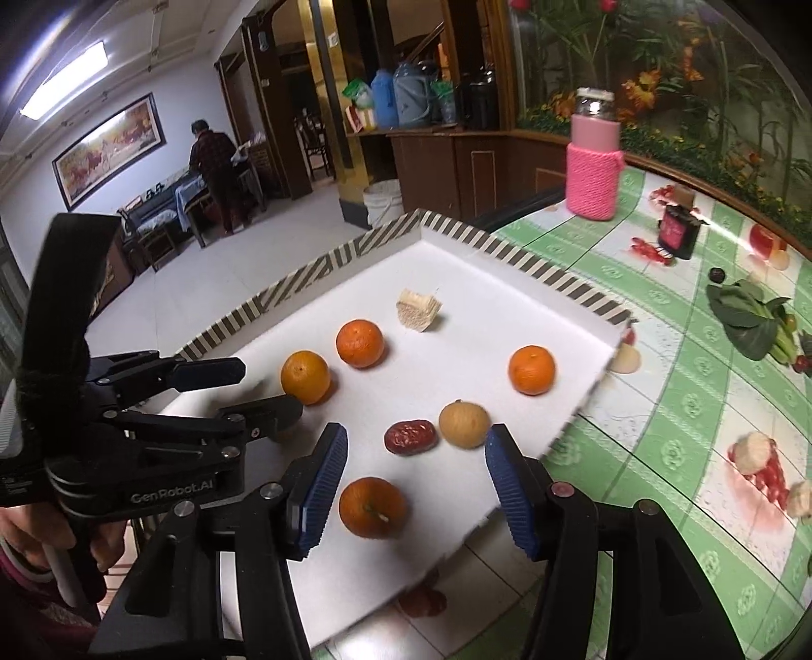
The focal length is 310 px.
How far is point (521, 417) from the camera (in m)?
0.176
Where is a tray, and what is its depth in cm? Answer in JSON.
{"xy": [503, 299], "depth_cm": 24.7}
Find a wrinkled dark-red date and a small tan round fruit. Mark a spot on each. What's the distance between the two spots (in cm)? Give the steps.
Wrinkled dark-red date: pixel (404, 438), depth ≈ 16.3 cm
Small tan round fruit: pixel (463, 420), depth ≈ 15.9 cm
Difference in the image plane ≈ 3.3 cm
Depth difference = 16.3 - 15.9 = 0.4 cm
Distance = sqrt(difference in the image plane^2 + depth difference^2) = sqrt(3.3^2 + 0.4^2) = 3.3 cm
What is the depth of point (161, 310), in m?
1.947
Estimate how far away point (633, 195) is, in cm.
38.7
